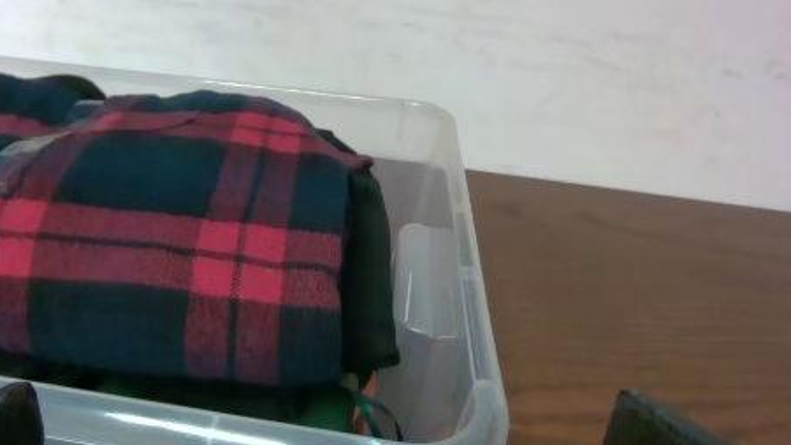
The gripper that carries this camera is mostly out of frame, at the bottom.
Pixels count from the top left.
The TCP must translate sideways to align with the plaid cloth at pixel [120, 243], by 2.6 inches to the left.
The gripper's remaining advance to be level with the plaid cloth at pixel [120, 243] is 3.6 inches.
